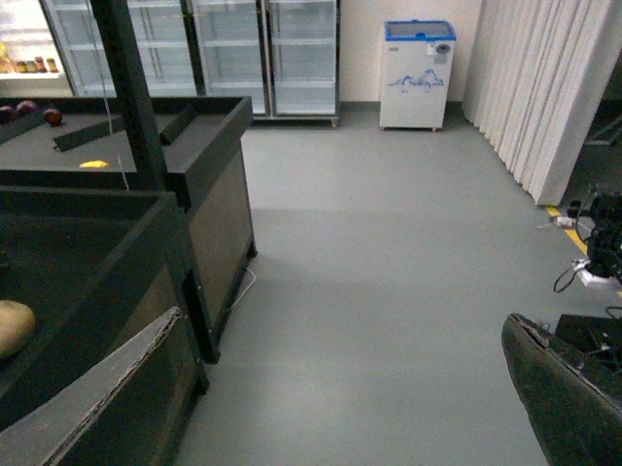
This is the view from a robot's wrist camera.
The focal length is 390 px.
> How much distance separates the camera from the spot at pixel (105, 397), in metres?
It's roughly 0.069 metres from the lens.
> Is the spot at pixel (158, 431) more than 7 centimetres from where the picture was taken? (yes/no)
Yes
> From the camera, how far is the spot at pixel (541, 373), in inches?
Roughly 3.3 inches from the viewpoint.
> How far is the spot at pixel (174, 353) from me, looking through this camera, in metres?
Estimated at 0.093 metres.
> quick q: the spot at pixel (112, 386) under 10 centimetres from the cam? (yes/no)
Yes
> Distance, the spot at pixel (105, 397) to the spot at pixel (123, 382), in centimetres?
It comes to 0.5 centimetres.
